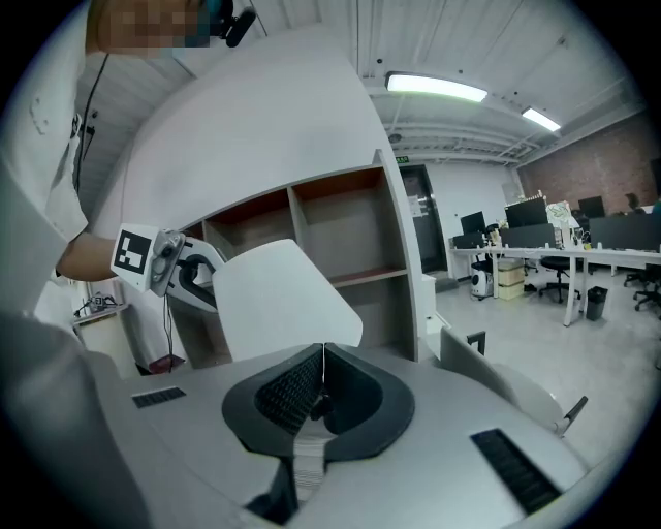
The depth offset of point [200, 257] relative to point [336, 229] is -296 mm.
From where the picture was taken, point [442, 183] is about 2632 mm away.
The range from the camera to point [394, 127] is 1693 mm.
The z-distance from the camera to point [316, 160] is 495 mm.
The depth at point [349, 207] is 484 mm.
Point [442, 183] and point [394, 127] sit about 1745 mm from each other.
